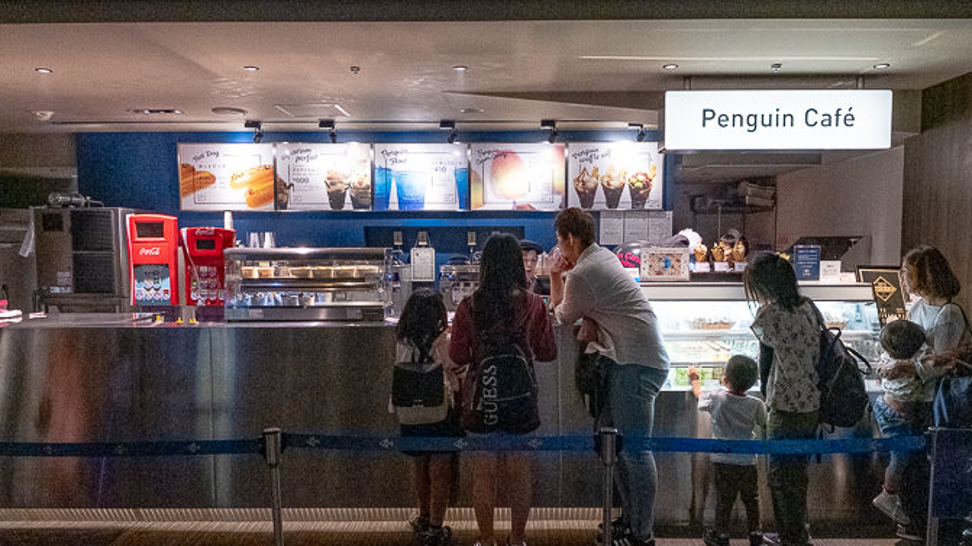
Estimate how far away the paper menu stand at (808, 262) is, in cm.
474.2
